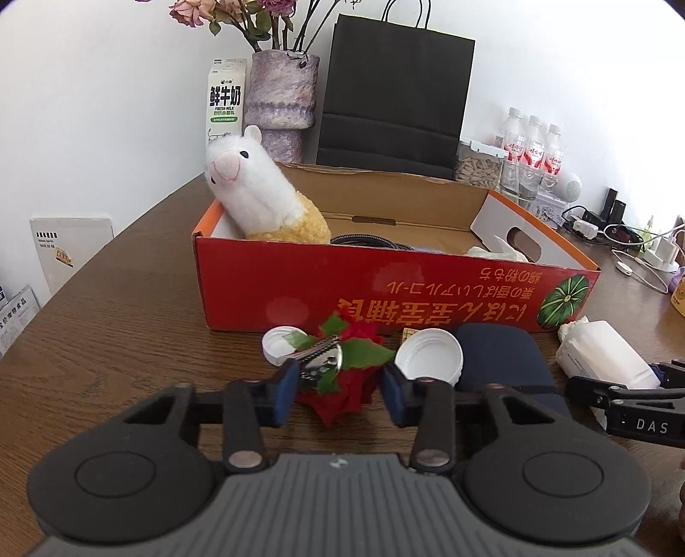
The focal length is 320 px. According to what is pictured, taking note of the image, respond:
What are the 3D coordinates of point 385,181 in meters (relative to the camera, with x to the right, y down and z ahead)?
(0.058, -0.134, 0.390)

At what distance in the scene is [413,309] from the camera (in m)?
0.212

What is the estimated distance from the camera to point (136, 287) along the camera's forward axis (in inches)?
9.45

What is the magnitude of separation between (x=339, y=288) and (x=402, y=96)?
1.511ft

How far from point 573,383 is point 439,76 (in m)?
0.527

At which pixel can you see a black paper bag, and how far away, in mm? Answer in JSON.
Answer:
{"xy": [394, 94], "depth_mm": 488}

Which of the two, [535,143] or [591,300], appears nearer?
[591,300]

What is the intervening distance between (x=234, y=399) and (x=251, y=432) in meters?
0.018

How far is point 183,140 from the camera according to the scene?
0.619 meters

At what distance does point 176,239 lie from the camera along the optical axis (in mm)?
321

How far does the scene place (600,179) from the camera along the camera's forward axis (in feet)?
2.100

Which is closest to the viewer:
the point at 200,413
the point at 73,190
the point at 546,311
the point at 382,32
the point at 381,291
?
the point at 200,413

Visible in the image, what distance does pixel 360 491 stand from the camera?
50 millimetres

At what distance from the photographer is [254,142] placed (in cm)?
21.1

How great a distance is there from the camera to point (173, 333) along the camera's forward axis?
0.203m

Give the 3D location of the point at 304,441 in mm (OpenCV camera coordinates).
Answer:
(-19, 80, 152)

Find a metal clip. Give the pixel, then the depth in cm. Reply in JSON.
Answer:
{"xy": [327, 356], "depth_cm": 14.2}

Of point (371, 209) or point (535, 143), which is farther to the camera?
point (535, 143)

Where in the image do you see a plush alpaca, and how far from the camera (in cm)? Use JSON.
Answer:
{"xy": [253, 193], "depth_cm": 20.2}

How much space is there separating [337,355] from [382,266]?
0.070 metres

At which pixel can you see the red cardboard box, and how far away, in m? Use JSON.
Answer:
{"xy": [300, 291], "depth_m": 0.195}

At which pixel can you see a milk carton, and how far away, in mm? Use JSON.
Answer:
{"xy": [225, 97], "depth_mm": 493}
